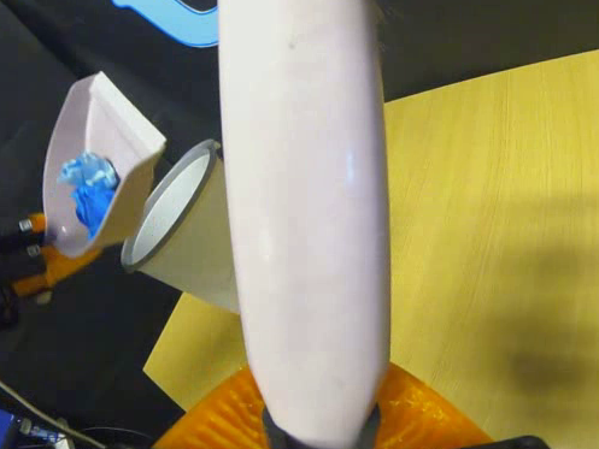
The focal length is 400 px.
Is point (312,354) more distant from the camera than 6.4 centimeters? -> Yes
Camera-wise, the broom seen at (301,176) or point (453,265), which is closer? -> The broom seen at (301,176)
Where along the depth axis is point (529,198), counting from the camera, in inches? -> About 17.3 inches
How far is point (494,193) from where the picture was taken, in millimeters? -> About 490 millimeters
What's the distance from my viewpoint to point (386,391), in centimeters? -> About 10.7 centimeters
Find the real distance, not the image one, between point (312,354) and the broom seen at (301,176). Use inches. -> About 2.0 inches
